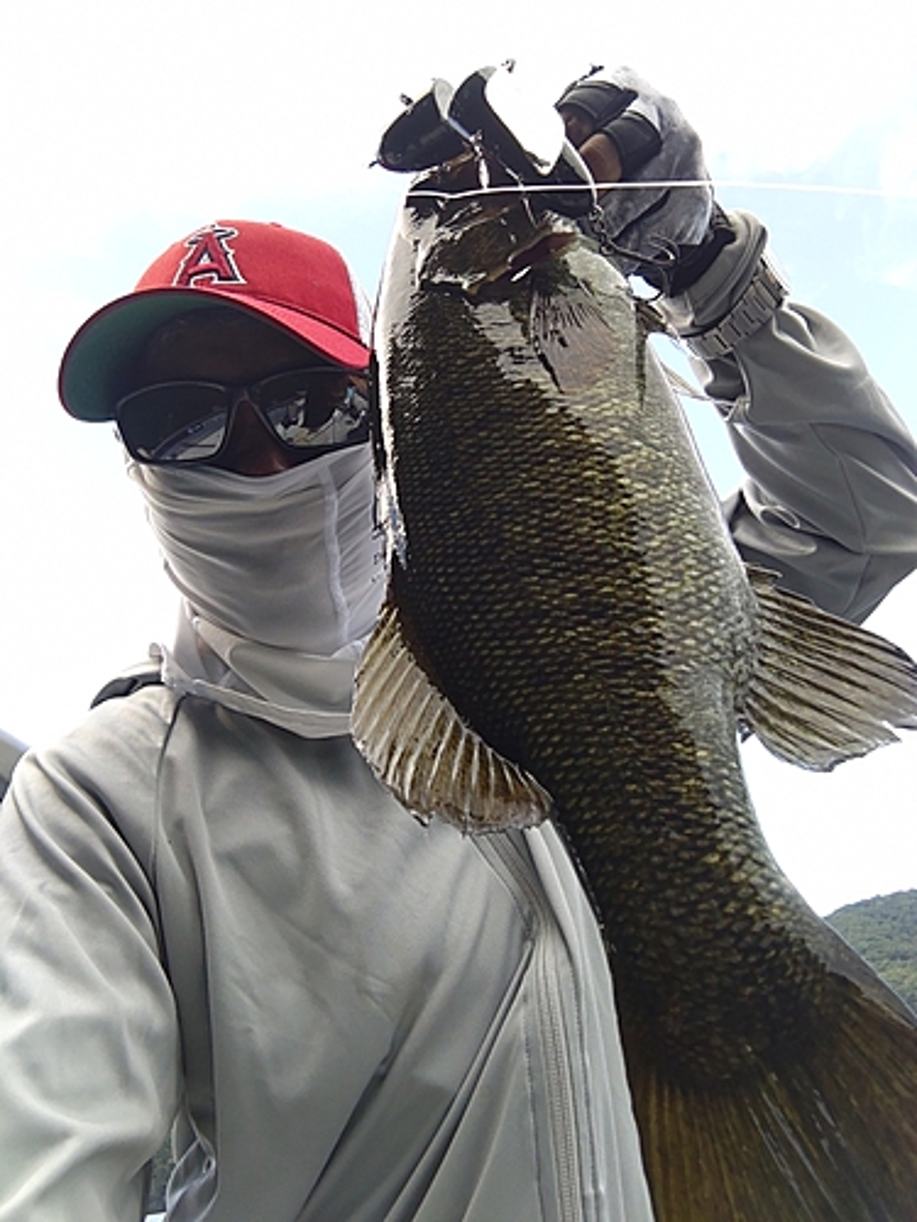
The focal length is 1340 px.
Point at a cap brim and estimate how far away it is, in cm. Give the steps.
Pixel: (147, 314)
Edge pixels: (62, 360), (363, 345)
Size in pixels = sqrt((363 - 62)^2 + (360 - 345)^2) = 301 px
Real size: about 17.4 cm
Depth = focal length * real size / size in pixels = 1340 * 17.4 / 301 = 77.5 cm
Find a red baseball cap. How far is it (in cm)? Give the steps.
Pixel: (221, 279)
Edge pixels: (64, 353), (348, 267)
Size in pixels = sqrt((348 - 64)^2 + (353 - 267)^2) = 297 px
Real size: about 17.5 cm
Depth = focal length * real size / size in pixels = 1340 * 17.5 / 297 = 79.0 cm
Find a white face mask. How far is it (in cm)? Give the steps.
Pixel: (270, 575)
Edge pixels: (260, 477), (289, 727)
Size in pixels = sqrt((289 - 260)^2 + (727 - 477)^2) = 252 px
Real size: about 14.7 cm
Depth = focal length * real size / size in pixels = 1340 * 14.7 / 252 = 78.2 cm
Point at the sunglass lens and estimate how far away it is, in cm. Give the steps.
Pixel: (174, 424)
Edge pixels: (118, 426), (226, 419)
Size in pixels = sqrt((226 - 118)^2 + (426 - 419)^2) = 108 px
Real size: about 6.1 cm
Depth = focal length * real size / size in pixels = 1340 * 6.1 / 108 = 75.7 cm
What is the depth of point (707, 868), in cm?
53.6
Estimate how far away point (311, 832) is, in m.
0.711
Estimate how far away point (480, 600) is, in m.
0.569
